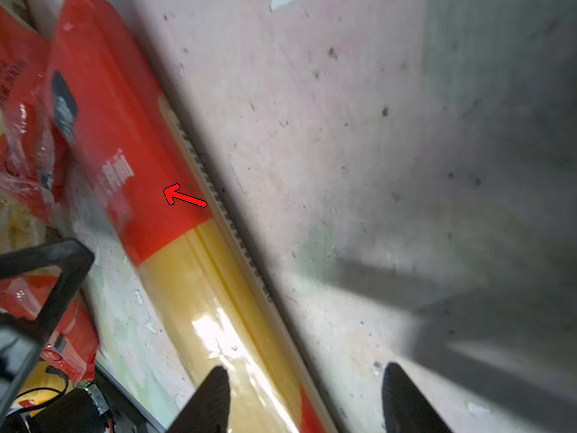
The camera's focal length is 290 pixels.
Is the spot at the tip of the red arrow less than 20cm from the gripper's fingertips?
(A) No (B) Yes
(B) Yes
